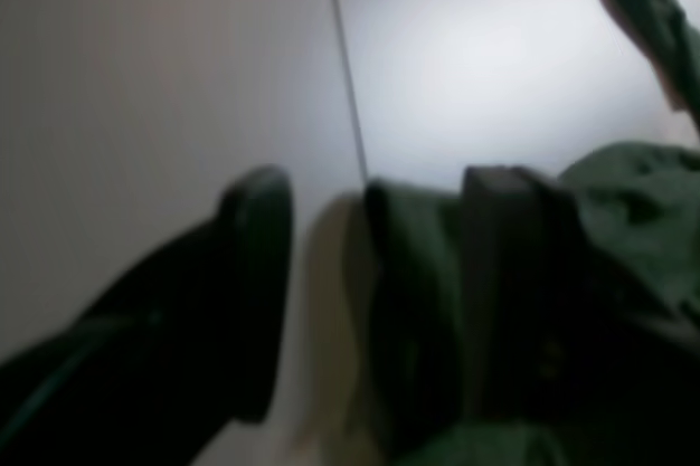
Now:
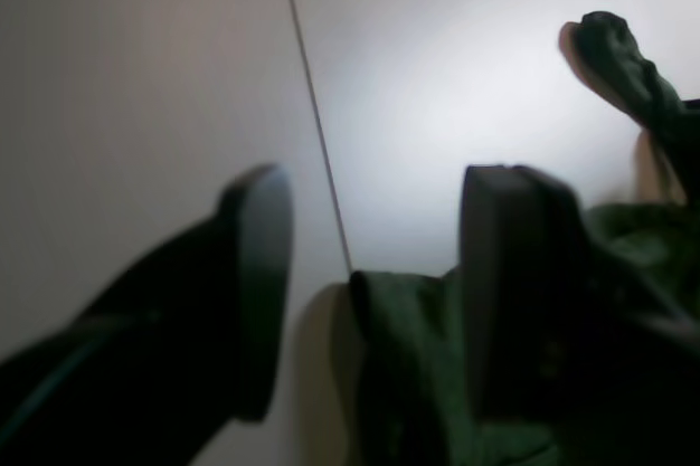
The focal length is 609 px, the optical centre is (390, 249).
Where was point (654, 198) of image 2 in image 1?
[675, 138]
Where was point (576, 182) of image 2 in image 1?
[600, 116]
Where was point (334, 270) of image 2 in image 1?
[350, 180]
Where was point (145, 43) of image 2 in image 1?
out of view
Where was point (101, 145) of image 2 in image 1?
[96, 15]
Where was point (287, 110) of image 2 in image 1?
[304, 0]
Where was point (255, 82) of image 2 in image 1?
out of view
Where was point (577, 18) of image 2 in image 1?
out of view
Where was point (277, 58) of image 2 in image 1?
out of view
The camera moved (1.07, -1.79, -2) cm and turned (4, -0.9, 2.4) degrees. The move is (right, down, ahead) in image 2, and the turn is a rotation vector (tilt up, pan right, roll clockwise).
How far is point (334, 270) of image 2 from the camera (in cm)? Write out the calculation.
Same point in image 1: (350, 180)
Lens distortion: small
With the camera's turn undone = (350, 180) rotated by (-4, 0.9, -2.4) degrees = (358, 224)
Disparity in y = 224 − 270 = -46 px
Pixels from centre = 224 − 249 = -25 px
Depth = (focal length × move down − pixels from centre × move ahead) ÷ disparity = (609 × (-1.79) − (-25) × (-2)) ÷ (-46) = (-1090.11 − 50) ÷ (-46) = -1140.11 ÷ (-46) = 24.8 cm
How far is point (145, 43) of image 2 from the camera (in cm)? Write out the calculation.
Same point in image 1: out of view, so can't triangulate
Depth by eye ≈ 22.2 cm
